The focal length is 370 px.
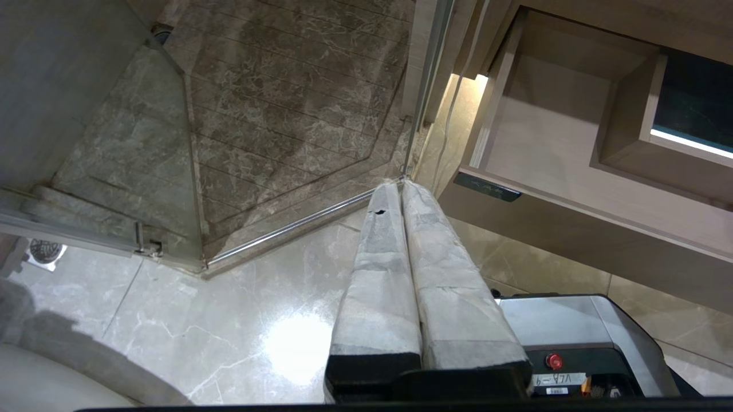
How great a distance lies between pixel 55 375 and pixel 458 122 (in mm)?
986

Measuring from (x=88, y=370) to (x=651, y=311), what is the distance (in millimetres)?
1254

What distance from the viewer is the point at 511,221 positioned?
589 millimetres

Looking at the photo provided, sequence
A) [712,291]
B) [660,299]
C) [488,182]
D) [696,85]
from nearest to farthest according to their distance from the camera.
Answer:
[488,182], [712,291], [696,85], [660,299]

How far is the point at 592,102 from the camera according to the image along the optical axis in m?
0.718

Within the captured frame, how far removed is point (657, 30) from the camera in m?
0.552

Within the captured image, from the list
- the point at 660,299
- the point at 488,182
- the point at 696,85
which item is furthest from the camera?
the point at 660,299

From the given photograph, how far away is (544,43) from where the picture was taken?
0.685 m

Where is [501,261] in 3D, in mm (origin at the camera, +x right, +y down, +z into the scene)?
(337, 129, 870)

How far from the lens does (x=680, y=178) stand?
654mm

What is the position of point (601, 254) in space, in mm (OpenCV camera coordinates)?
(401, 79, 600)

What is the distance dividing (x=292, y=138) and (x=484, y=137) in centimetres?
46.8

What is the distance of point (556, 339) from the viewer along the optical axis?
63.0 cm

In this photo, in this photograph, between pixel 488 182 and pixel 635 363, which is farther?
pixel 635 363

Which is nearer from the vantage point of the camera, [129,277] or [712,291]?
[712,291]

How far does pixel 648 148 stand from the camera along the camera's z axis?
609mm

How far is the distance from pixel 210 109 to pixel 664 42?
0.893 meters

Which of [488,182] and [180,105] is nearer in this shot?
[488,182]

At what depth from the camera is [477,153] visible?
22.09 inches

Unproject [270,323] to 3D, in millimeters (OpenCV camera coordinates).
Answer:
(-198, 252, 792)

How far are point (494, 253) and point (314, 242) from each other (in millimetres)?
430

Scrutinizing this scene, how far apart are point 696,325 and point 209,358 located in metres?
1.138

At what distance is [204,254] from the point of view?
30.99 inches
